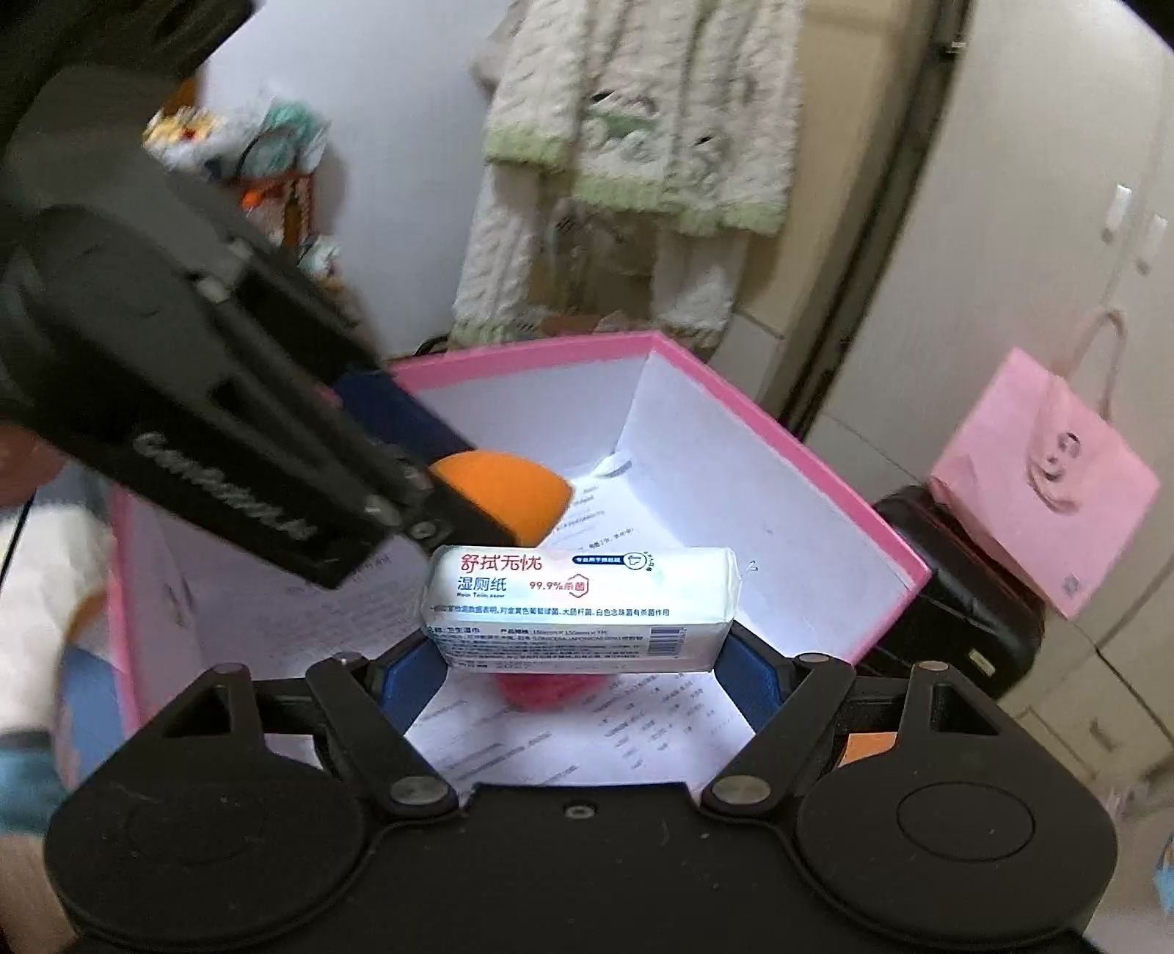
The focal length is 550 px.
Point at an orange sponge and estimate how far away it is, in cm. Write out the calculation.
Location: (527, 498)
Endpoints: (468, 450), (555, 524)
Span in the image = √((555 - 468)² + (524 - 450)²) = 114 px
Actual span ≈ 3.7 cm
Distance from the camera = focal length · actual span / span in the image = 550 · 3.7 / 114 = 17.9 cm
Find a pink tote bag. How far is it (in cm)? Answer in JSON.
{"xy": [1037, 475], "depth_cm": 56.6}
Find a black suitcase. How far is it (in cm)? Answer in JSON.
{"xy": [976, 621], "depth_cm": 60.2}
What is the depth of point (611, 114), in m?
0.665
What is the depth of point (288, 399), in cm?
9.4
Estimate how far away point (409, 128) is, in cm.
104.9
